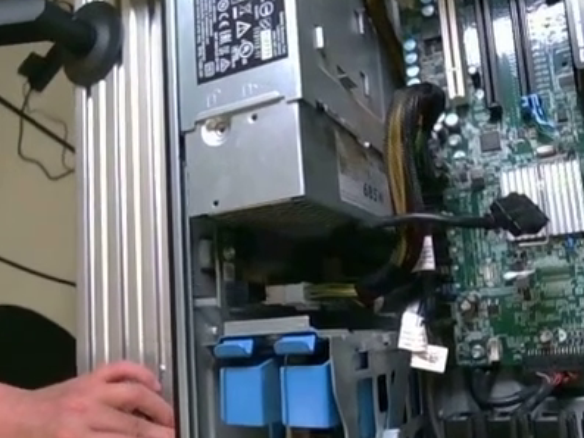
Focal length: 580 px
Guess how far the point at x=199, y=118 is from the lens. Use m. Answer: 0.28 m
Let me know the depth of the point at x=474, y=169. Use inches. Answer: 14 in
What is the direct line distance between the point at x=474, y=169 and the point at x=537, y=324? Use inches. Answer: 4 in
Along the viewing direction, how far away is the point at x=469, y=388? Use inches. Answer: 13 in
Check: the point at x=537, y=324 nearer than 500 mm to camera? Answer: yes
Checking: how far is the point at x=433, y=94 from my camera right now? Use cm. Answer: 31 cm
